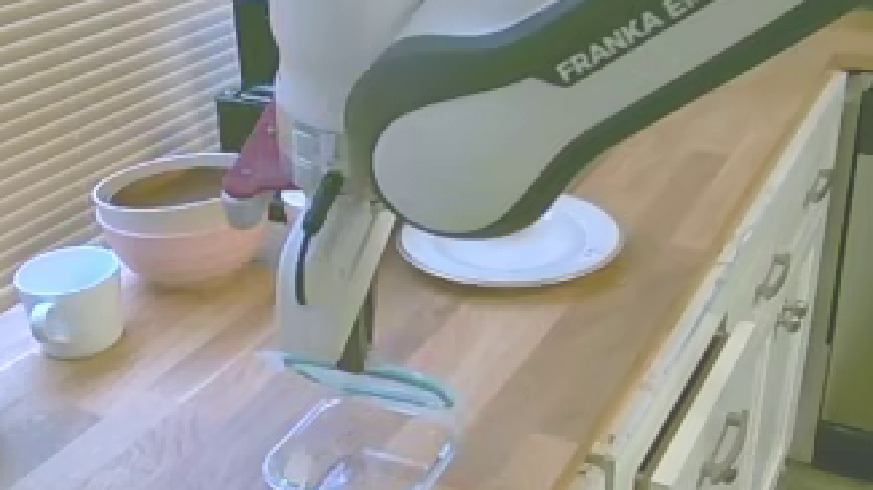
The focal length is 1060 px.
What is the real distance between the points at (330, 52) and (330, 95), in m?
0.028
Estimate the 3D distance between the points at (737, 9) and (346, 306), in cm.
29.0
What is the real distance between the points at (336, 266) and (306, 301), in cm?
2.6
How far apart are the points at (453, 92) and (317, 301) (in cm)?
17.9
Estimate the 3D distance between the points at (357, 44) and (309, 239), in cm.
10.4
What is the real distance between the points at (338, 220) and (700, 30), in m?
0.247
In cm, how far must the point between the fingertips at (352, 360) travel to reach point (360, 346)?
3.3
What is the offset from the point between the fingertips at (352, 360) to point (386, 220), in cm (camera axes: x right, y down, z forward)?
2.3, -9.5, -6.9
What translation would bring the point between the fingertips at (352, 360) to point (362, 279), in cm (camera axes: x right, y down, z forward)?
0.8, -5.8, -10.7
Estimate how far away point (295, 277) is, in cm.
55.5
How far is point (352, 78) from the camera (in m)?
0.541
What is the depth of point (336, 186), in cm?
58.4
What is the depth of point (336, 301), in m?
0.578
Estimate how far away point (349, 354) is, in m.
0.725
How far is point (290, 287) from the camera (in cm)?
57.4
